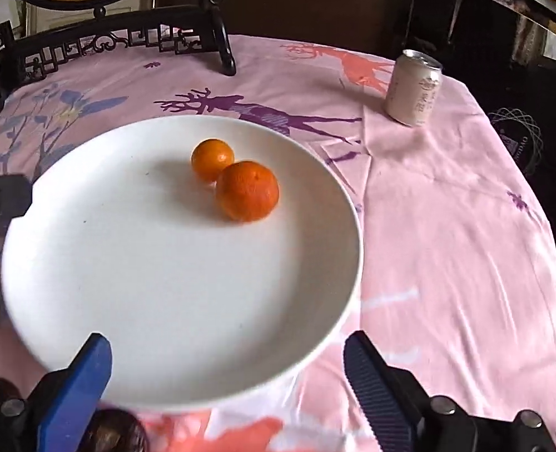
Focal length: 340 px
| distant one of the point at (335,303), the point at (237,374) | the point at (335,303) |
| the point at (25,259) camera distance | 0.19m |
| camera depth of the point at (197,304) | 0.21m |
